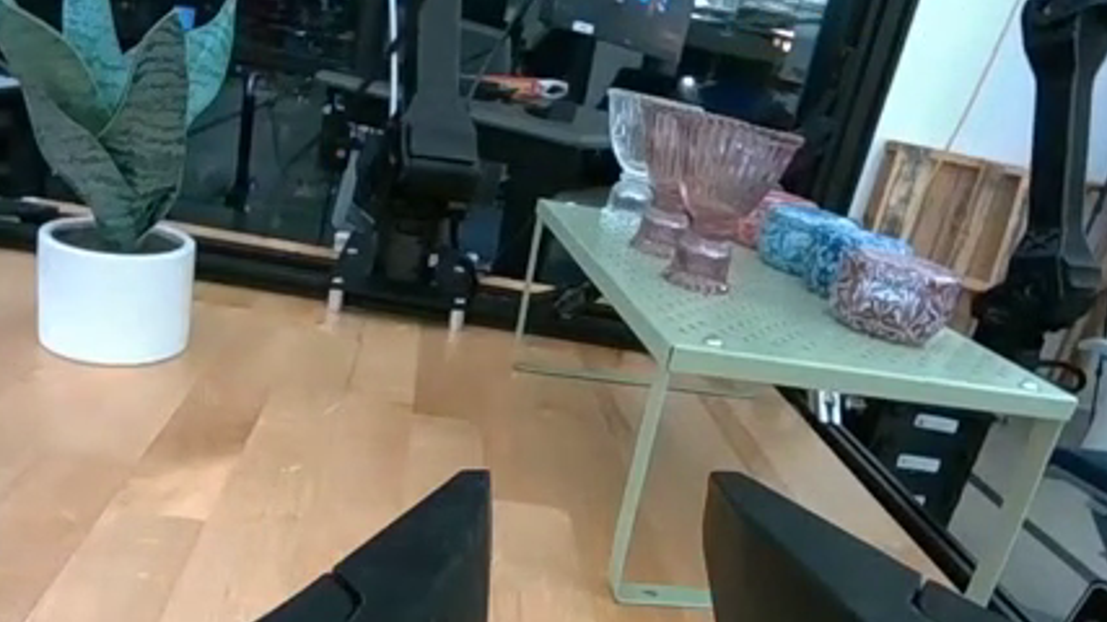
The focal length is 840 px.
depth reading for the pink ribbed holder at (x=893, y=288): 43.1 centimeters
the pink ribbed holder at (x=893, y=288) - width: 5.9 centimeters
